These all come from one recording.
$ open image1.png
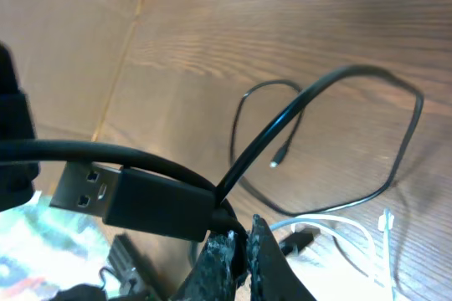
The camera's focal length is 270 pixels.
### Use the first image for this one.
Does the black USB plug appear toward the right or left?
Left

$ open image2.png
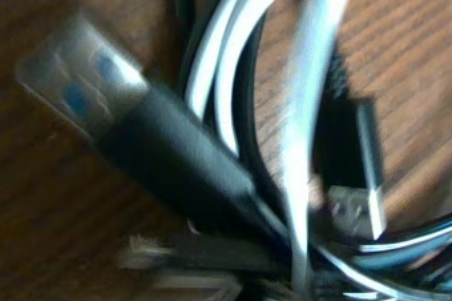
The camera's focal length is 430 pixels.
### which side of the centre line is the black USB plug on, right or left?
Right

